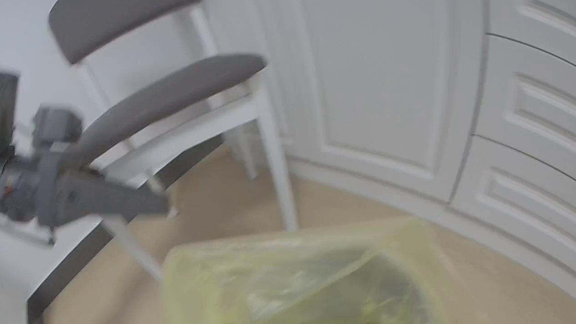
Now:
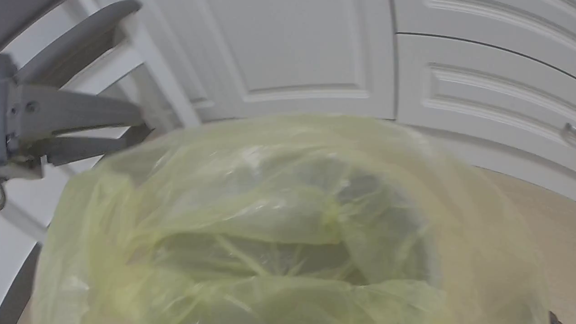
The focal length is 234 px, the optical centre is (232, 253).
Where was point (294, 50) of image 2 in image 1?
[378, 122]
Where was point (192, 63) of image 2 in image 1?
[283, 104]
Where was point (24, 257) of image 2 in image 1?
[85, 233]
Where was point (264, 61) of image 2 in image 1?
[349, 123]
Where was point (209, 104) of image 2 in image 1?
[290, 141]
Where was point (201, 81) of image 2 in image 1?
[287, 121]
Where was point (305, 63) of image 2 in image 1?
[386, 136]
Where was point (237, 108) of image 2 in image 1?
[314, 153]
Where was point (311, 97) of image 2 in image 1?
[383, 165]
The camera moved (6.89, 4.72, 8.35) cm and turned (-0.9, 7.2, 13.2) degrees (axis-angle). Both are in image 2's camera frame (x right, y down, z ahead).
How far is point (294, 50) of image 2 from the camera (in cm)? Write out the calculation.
In image 1: (378, 122)
Lens distortion: too large to triangulate
Depth: about 36.0 cm
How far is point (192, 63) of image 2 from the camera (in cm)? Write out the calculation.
In image 1: (283, 104)
Lens distortion: too large to triangulate
Depth: about 48.0 cm
